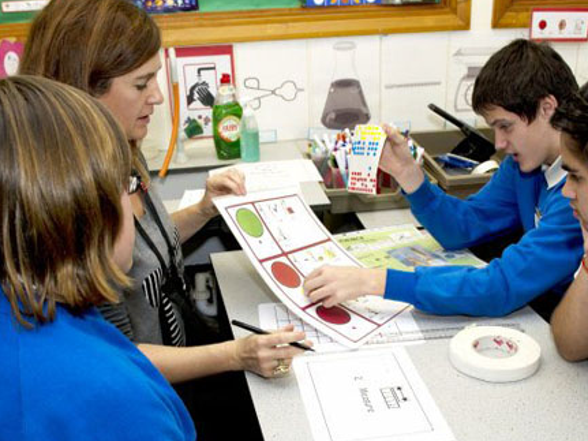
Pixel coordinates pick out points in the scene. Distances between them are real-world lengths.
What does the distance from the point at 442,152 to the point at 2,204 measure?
1935mm

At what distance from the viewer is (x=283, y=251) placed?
59.4 inches

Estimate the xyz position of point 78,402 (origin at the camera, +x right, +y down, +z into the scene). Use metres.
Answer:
(-0.22, 0.18, 0.69)

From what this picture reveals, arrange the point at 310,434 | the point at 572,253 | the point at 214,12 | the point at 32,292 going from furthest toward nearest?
the point at 214,12
the point at 572,253
the point at 310,434
the point at 32,292

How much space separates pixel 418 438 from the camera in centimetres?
106

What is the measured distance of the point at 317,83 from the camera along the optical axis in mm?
2480

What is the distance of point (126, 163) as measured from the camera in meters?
0.83

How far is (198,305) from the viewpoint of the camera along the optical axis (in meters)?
1.86

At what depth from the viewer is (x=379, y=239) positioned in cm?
179

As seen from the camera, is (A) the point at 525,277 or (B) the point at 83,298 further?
(A) the point at 525,277

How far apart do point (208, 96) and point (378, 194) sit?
0.77 meters

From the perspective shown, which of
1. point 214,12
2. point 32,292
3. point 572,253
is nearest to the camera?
point 32,292

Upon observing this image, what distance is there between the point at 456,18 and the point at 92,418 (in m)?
2.12

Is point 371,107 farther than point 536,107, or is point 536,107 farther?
point 371,107

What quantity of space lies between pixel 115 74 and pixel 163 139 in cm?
108

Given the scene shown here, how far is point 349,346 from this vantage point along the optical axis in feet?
4.31

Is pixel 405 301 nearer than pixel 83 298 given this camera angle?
No

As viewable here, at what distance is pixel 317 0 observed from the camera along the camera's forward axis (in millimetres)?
2367

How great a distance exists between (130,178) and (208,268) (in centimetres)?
142

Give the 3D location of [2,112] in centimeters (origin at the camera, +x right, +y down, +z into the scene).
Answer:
(-31, -11, 74)

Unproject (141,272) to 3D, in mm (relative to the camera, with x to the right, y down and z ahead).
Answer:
(-306, 105, 1383)

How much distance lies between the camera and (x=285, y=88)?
247 centimetres

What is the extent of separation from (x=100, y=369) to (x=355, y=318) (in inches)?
30.2
